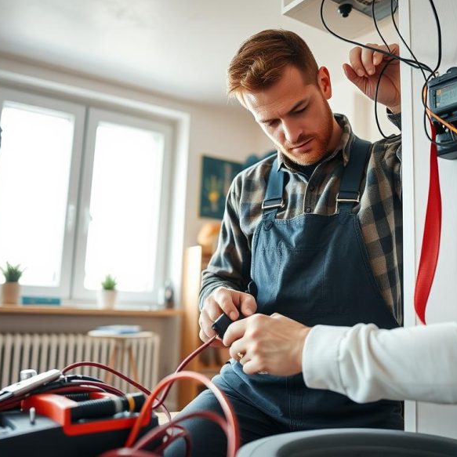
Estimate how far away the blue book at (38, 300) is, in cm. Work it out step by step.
Opposite edges: (21, 300), (61, 301)
Physical span ≈ 27.7 cm
Span in the image = √((61 − 21)² + (301 − 300)²) = 40 px
Focal length ≈ 520 px
Depth = focal length × physical span / span in the image = 520 × 27.7 / 40 = 360.1 cm
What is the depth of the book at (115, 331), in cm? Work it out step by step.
Opposite edges: (90, 330), (142, 330)
Physical span ≈ 34.4 cm
Span in the image = 142 − 90 = 52 px
Depth = focal length × physical span / span in the image = 520 × 34.4 / 52 = 344.0 cm
